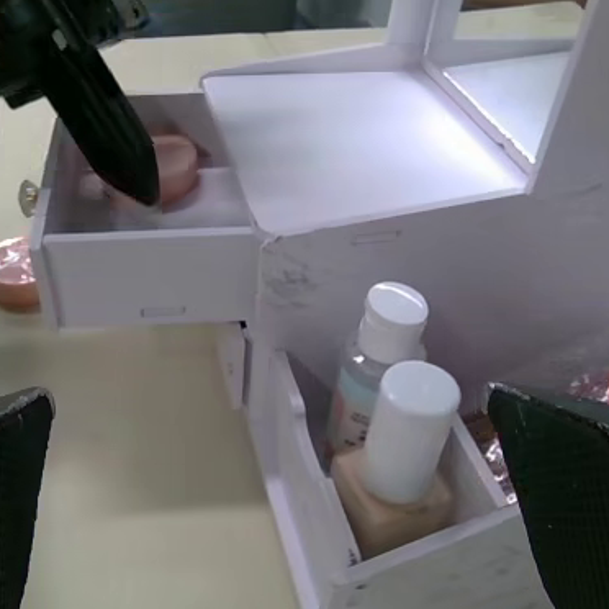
From the image, estimate how long the white cap at (419,395) really is.
A) 4.7 cm
B) 2.5 cm
=> A
How far into the scene is the white cap at (419,395), counting from the camera?
A) 19.4 cm
B) 29.6 cm
=> A
width of the white cap at (419,395)?
A) 2.2 cm
B) 4.6 cm
=> A
